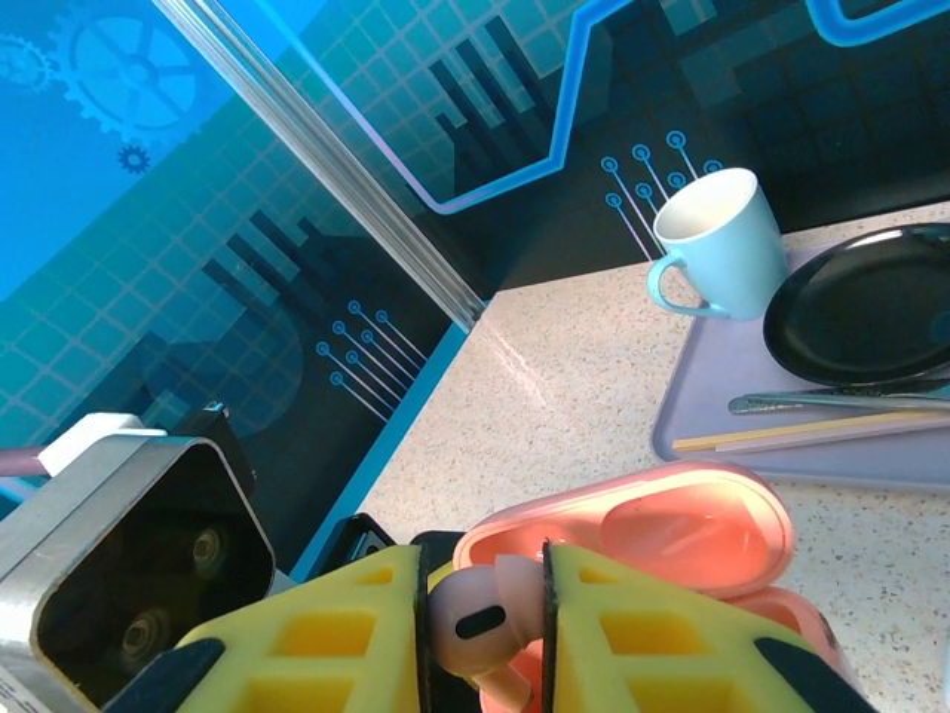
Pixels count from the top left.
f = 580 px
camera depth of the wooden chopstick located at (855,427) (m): 0.355
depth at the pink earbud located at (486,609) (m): 0.084
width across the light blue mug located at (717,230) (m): 0.098
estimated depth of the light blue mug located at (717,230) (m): 0.421
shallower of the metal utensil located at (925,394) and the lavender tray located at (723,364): metal utensil
